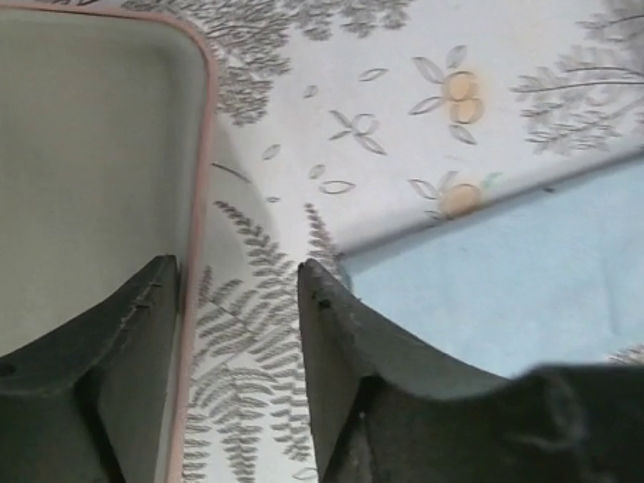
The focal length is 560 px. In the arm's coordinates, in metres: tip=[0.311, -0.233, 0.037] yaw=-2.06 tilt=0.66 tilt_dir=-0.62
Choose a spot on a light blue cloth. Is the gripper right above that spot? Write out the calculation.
Light blue cloth: at (577, 272)
Spot straight below the gripper: (227, 243)
Gap right in the picture ~ 0.121 m
Gap up in the picture ~ -0.013 m
Picture right, in the arm's axes = (cos(yaw), sin(yaw)) = (cos(-2.06), sin(-2.06)) = (-0.470, -0.883)
Picture up, in the arm's axes = (-sin(yaw), cos(yaw)) = (0.883, -0.470)
Move = gap right * picture right + gap up * picture up = 0.121 * (-0.470, -0.883) + (-0.013) * (0.883, -0.470) = (-0.068, -0.101) m
Target = tip + move = (0.311, -0.233) + (-0.068, -0.101) = (0.243, -0.334) m
Length of the move = sqrt((-0.068)**2 + (-0.101)**2) = 0.122 m
Lined up (within 0.02 m)? 0.122 >= 0.02, so no
